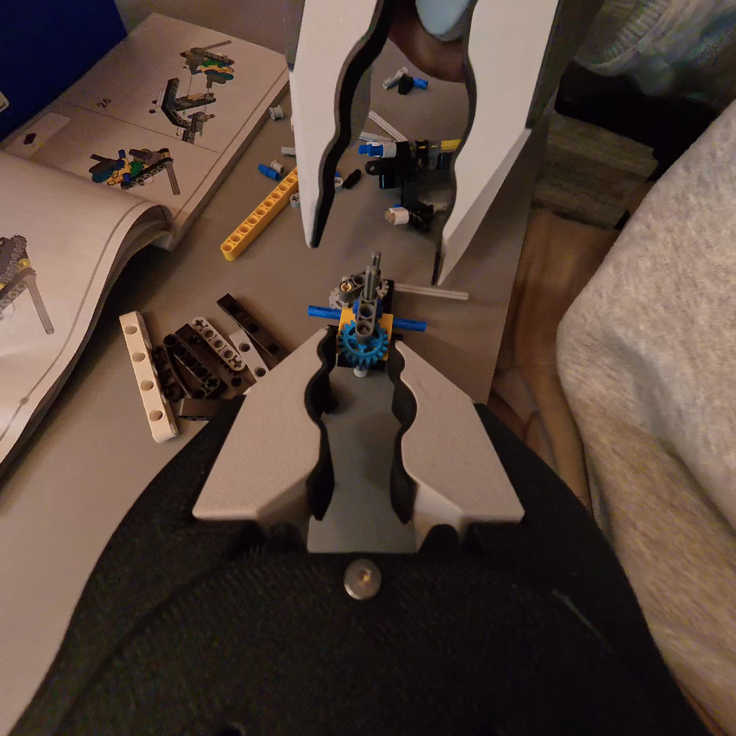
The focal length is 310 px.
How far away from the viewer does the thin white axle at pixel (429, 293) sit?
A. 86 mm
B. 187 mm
B

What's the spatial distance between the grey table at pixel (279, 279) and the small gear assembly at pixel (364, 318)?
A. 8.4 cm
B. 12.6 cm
A

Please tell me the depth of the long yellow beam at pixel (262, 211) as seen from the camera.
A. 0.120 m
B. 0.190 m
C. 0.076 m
B

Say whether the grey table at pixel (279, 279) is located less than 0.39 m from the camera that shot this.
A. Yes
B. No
A

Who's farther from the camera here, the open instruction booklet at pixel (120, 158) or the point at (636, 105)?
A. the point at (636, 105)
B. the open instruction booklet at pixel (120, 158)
A

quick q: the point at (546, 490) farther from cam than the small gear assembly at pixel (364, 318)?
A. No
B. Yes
A

